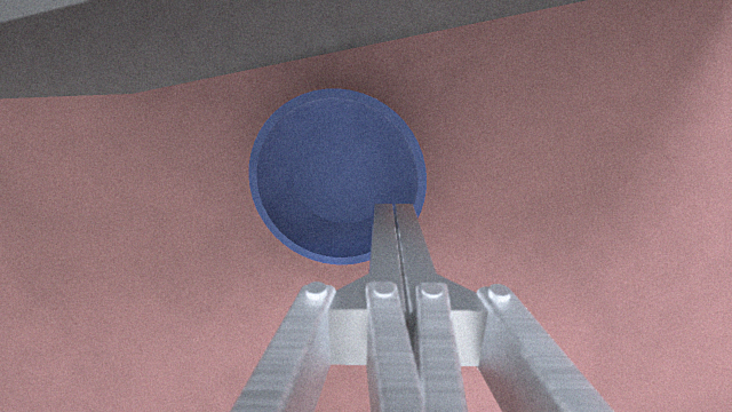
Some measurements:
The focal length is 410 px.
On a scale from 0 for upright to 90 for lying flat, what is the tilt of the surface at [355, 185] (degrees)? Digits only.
90

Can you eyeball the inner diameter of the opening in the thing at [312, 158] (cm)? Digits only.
7

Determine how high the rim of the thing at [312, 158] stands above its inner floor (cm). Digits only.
2

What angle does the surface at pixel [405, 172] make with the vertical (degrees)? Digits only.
39

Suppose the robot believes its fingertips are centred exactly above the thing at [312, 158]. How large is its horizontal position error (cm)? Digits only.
3

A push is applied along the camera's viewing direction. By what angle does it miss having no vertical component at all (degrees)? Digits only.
72

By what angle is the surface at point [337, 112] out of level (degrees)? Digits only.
47

